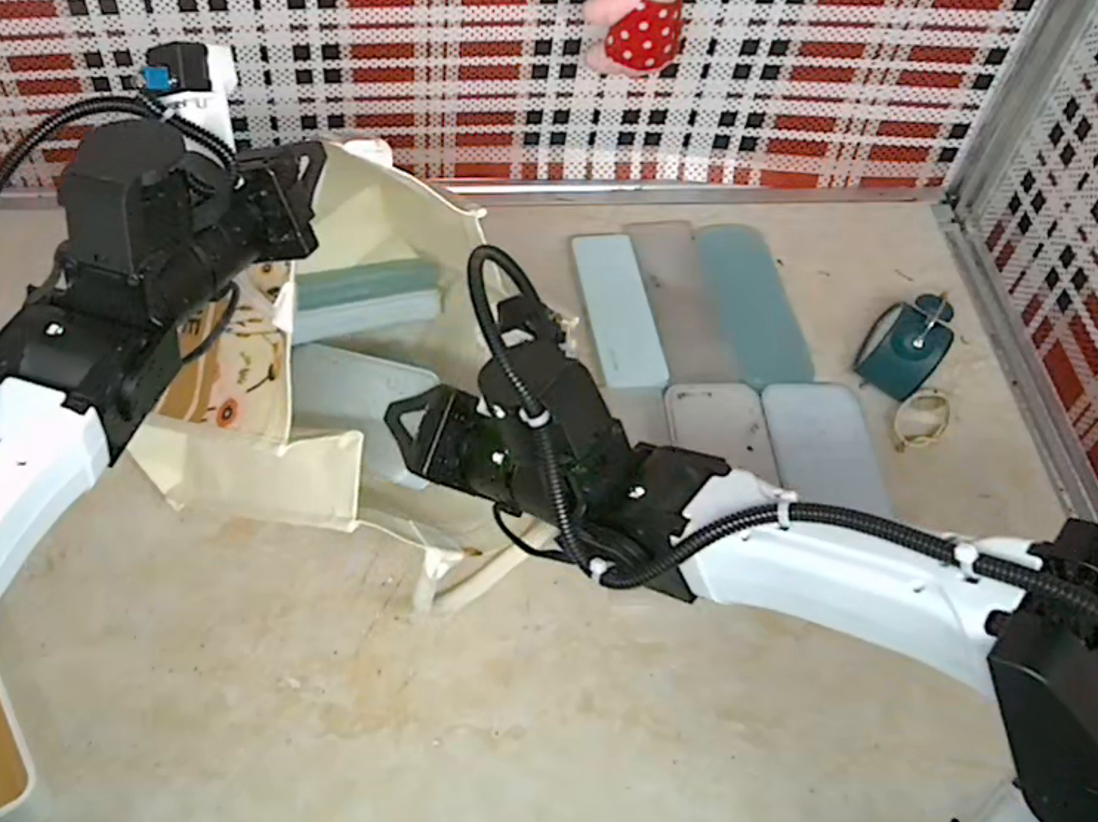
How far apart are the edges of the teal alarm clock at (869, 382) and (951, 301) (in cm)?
10.5
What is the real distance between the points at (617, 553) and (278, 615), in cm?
39.8
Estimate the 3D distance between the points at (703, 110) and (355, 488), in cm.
69.1
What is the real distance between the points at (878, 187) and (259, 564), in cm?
83.1
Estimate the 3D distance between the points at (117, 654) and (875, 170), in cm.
97.3
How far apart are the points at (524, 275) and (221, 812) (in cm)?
46.9
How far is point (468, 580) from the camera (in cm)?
92.8
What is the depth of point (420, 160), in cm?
128.8
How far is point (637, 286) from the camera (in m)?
1.12
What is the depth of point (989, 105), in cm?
118.2
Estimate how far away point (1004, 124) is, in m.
1.17
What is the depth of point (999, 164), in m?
1.20
